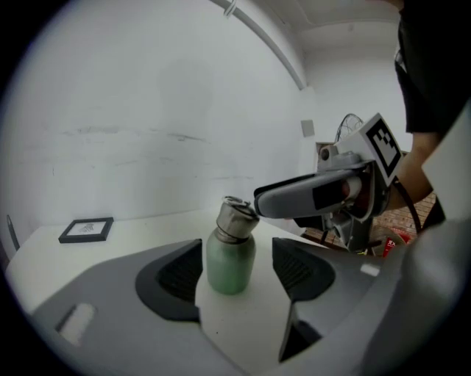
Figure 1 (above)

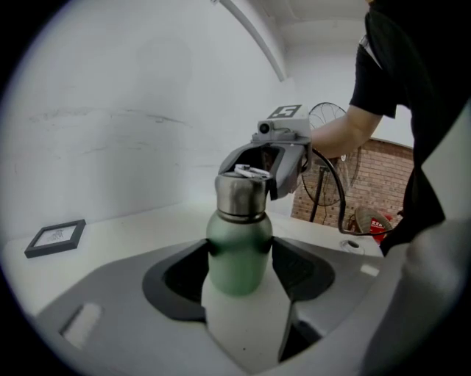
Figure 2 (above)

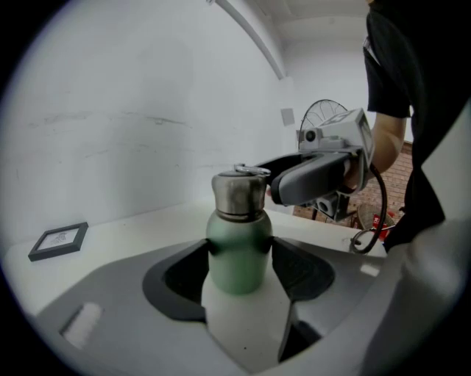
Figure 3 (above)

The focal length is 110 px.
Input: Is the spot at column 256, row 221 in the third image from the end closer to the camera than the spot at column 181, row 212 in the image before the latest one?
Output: Yep.
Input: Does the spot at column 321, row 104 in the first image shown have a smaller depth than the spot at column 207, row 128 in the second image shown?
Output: Nope.
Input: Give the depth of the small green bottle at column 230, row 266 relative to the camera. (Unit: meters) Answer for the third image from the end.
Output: About 0.117 metres.
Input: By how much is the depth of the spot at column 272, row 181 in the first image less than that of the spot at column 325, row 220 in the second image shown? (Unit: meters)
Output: 0.332 metres.
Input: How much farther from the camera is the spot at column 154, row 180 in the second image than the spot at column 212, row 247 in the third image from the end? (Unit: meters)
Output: 0.173 metres.
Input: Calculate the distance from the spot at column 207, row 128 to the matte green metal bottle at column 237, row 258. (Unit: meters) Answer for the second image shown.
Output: About 0.470 metres.
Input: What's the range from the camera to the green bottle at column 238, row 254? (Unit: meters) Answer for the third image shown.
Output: About 0.076 metres.
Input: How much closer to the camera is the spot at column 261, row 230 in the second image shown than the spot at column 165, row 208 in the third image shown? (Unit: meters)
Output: 0.253 metres.
